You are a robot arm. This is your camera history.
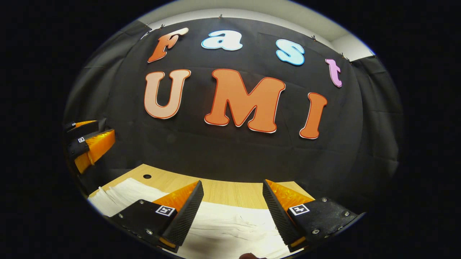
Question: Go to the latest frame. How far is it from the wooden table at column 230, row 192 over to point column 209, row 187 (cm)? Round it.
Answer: Roughly 12 centimetres

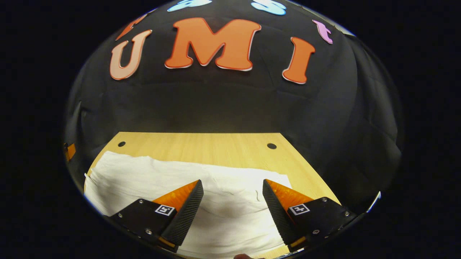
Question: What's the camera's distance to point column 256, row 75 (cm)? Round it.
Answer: Roughly 41 centimetres

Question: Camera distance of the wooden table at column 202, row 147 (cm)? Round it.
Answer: Roughly 53 centimetres

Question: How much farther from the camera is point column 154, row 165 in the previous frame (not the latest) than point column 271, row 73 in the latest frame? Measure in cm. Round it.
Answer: 21 centimetres

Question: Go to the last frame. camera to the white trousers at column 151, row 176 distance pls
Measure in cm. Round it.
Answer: Roughly 31 centimetres

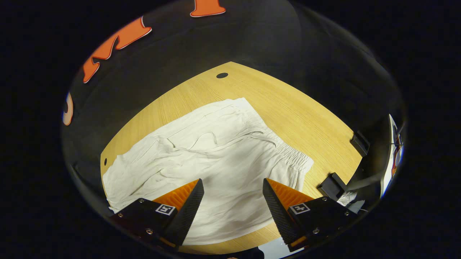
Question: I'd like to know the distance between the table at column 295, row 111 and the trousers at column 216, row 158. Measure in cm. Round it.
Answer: Roughly 25 centimetres

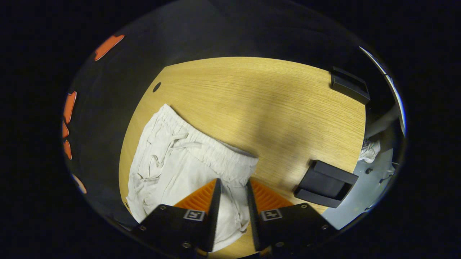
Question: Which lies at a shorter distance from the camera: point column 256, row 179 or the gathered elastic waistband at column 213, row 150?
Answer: Point column 256, row 179

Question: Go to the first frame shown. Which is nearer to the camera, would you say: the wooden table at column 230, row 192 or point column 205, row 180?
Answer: The wooden table at column 230, row 192

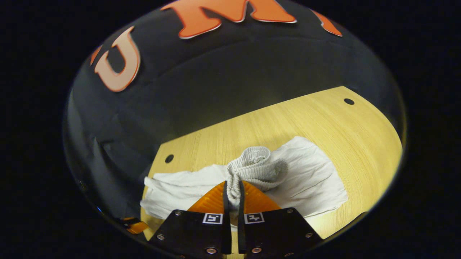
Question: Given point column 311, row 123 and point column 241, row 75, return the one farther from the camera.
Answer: Point column 241, row 75

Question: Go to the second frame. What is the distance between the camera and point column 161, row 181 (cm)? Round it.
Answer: Roughly 30 centimetres

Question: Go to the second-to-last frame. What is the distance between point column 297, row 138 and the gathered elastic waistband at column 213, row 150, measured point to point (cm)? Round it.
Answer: Roughly 12 centimetres

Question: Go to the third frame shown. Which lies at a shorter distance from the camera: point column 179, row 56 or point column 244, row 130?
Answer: Point column 244, row 130

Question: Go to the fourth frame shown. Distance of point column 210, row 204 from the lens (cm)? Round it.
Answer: Roughly 8 centimetres

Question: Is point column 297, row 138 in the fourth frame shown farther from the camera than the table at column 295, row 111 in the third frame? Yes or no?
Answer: No

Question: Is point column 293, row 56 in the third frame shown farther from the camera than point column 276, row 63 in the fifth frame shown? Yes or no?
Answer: Yes

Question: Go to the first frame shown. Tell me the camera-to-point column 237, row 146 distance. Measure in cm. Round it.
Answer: Roughly 57 centimetres

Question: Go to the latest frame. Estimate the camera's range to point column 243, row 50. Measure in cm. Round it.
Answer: Roughly 32 centimetres

